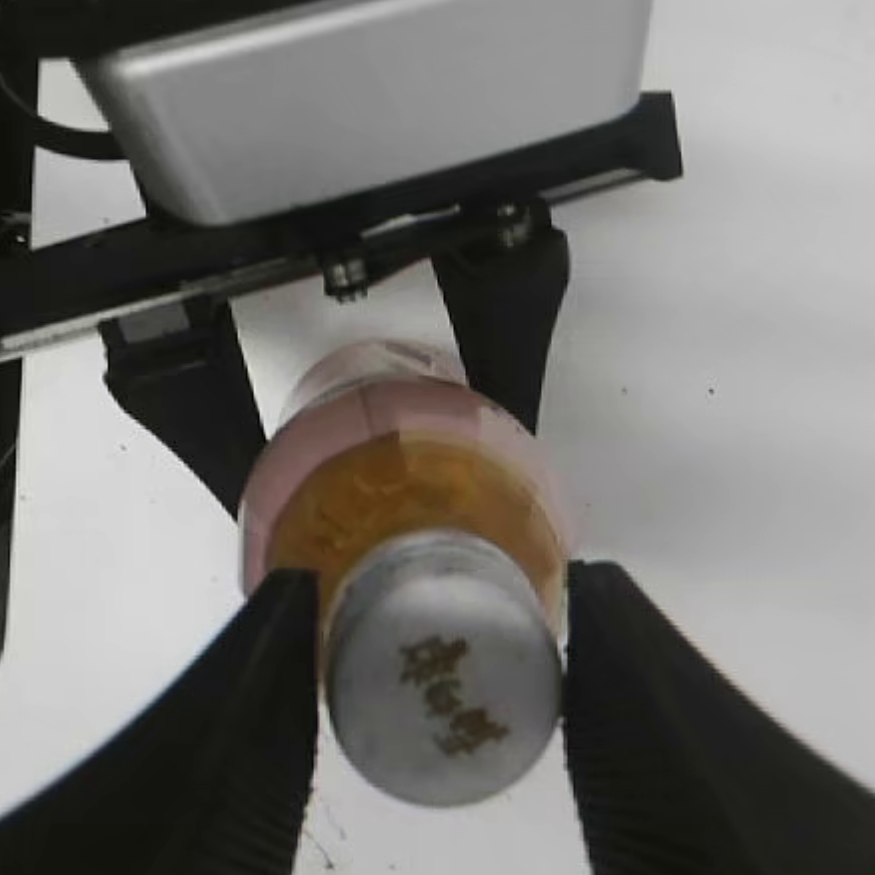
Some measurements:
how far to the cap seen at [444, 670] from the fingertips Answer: approx. 0.7 cm
